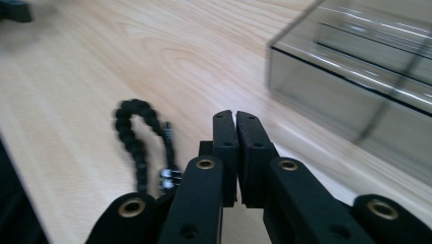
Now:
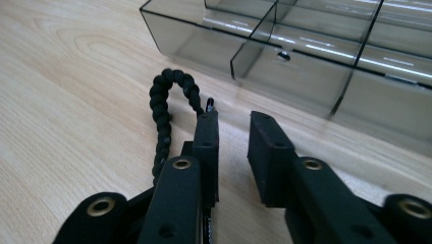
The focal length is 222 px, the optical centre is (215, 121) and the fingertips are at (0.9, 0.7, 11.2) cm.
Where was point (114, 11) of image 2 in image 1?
[203, 27]
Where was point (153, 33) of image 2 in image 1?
[271, 70]
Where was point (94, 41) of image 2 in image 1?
[181, 57]
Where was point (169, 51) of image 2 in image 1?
[273, 86]
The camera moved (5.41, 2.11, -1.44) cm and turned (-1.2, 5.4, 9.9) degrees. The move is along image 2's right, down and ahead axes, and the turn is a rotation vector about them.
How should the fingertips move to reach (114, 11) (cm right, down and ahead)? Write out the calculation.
Same point in image 1: (203, 27)
Lens distortion: small
Corrected for the turn = (203, 27) rotated by (1.2, -5.4, -9.9) degrees = (165, 26)
Shift in x = 165 - 114 = 51 px
Pixels from centre = 165 - 215 = -50 px
Depth = (focal length · move right - pixels from centre · move ahead) / shift = (222 · 5.41 - (-50) · (-1.44)) / 51 = (1201.02 - 72) / 51 = 1129.02 / 51 = 22.1 cm
Right of the camera = (x - centre x) · depth / focal length = (114 - 215) · 22.1 / 222 = -10.1 cm
Down from the camera = (y - centre y) · depth / focal length = (11 - 121) · 22.1 / 222 = -11.0 cm
From the fingertips = (right, down, depth) - fingertips = (-10.1, -11.0, 22.1) - (0.9, 0.7, 11.2) = (-11.0, -11.7, 10.9) cm
Between the fingers? no
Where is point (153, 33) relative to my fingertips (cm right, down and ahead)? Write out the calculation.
Same point in image 1: (271, 70)
Lens distortion: small
Corrected for the turn = (271, 70) rotated by (1.2, -5.4, -9.9) degrees = (240, 59)
Shift in x = 240 - 153 = 87 px
Pixels from centre = 240 - 215 = 25 px
Depth = (focal length · move right - pixels from centre · move ahead) / shift = (222 · 5.41 - 25 · (-1.44)) / 87 = (1201.02 - (-36)) / 87 = 1237.02 / 87 = 14.2 cm
Right of the camera = (x - centre x) · depth / focal length = (153 - 215) · 14.2 / 222 = -4.0 cm
Down from the camera = (y - centre y) · depth / focal length = (33 - 121) · 14.2 / 222 = -5.6 cm
From the fingertips = (right, down, depth) - fingertips = (-4.0, -5.6, 14.2) - (0.9, 0.7, 11.2) = (-4.9, -6.3, 3.0) cm
Between the fingers? no
